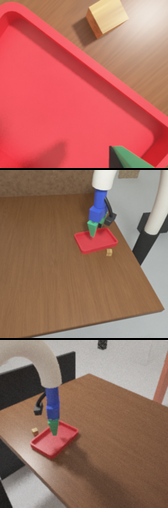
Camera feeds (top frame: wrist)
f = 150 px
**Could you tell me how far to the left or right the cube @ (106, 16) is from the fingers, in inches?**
right by 1.5 in

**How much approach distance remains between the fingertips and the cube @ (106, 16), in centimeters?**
3.6 cm

